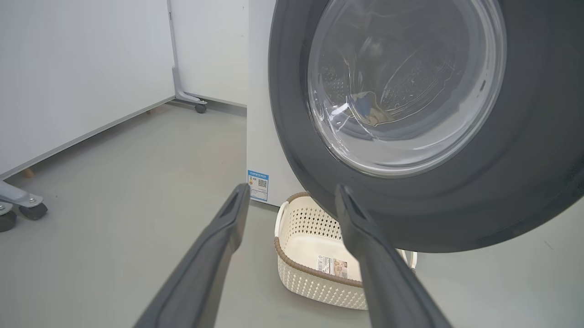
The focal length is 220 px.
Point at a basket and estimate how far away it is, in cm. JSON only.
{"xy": [310, 282], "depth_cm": 42.8}
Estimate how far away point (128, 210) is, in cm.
66.1
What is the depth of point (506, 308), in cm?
51.6
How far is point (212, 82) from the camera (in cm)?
117.0
